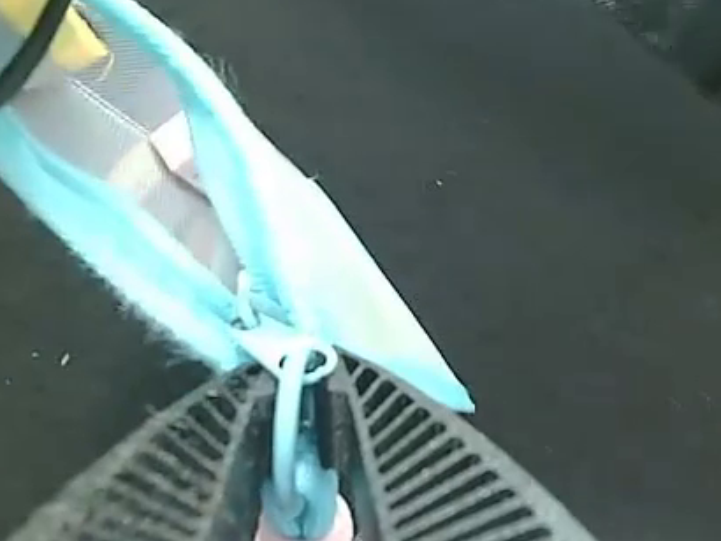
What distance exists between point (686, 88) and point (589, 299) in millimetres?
175

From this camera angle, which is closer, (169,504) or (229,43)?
(169,504)

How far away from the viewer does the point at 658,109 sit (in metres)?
0.45

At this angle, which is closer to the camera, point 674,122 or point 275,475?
point 275,475

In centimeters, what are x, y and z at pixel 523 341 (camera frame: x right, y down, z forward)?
(6.9, 3.0, 34.4)

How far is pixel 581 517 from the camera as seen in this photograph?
0.31 m

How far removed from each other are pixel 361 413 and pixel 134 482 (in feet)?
0.10

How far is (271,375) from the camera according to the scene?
0.13m

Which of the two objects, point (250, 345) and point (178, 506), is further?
point (250, 345)

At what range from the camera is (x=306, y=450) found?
127 millimetres

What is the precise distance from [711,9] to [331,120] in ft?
0.97

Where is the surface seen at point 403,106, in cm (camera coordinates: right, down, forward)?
(2.1, -8.2, 39.3)

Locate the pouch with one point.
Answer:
(197, 194)

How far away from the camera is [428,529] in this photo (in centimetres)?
9.1

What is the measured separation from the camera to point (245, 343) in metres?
0.14

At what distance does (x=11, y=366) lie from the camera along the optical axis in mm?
280

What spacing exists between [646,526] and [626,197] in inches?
6.38

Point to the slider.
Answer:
(268, 329)

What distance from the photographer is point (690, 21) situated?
20.67 inches
